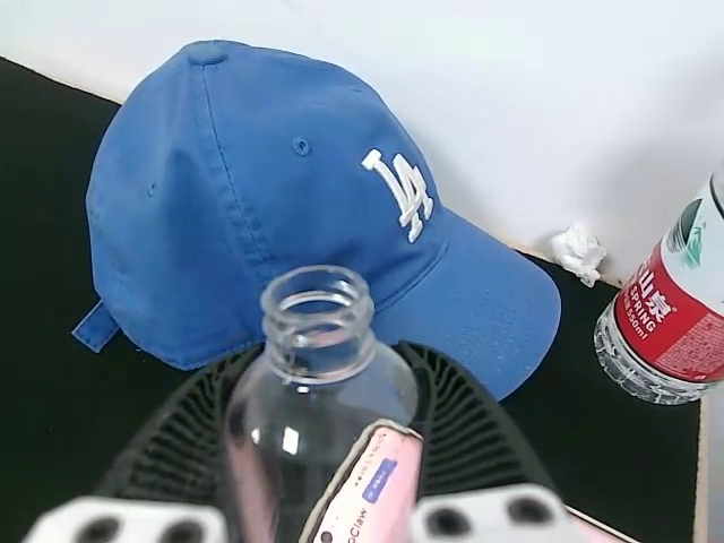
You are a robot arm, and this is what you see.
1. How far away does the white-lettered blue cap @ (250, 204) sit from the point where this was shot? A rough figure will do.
21 cm
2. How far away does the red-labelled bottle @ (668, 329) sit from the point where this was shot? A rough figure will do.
20 cm
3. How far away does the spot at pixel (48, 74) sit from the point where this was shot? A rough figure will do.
39 cm
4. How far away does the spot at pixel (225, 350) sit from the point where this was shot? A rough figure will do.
23 cm
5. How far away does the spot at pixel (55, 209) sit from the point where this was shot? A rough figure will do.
31 cm
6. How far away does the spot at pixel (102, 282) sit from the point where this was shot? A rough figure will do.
24 cm
